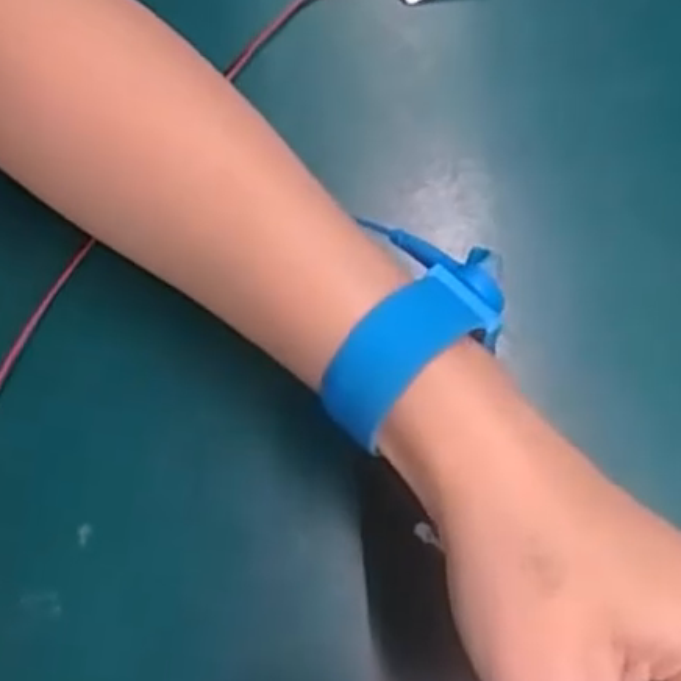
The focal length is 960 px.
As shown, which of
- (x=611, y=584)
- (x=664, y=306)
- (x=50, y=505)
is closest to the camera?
(x=611, y=584)

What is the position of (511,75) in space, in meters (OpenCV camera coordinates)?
(0.059, -0.092, 0.334)

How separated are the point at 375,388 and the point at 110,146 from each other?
0.097m

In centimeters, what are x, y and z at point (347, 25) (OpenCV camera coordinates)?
(0.3, -11.1, 33.5)

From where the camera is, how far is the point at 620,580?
20.4cm

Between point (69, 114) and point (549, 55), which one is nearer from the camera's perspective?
point (69, 114)

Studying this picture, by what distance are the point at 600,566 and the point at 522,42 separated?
201 millimetres

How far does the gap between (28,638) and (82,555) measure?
27 millimetres

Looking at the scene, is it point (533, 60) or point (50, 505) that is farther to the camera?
point (533, 60)

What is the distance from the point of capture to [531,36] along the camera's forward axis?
13.33 inches

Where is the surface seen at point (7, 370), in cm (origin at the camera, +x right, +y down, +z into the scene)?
(-9.9, 0.9, 28.4)

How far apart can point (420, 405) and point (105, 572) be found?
11.3 centimetres

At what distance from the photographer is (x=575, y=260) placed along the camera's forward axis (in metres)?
0.333

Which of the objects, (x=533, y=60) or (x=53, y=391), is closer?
(x=53, y=391)

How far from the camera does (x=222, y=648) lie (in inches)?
10.83

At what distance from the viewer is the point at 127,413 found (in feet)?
0.934

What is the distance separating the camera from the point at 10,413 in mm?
282

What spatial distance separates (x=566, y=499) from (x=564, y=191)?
146 mm

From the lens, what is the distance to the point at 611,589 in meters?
0.203

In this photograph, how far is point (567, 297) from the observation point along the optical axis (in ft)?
1.101

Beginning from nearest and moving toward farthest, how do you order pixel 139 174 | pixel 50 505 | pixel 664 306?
pixel 139 174 < pixel 50 505 < pixel 664 306

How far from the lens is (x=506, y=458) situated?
0.221m

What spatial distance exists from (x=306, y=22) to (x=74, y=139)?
0.112m
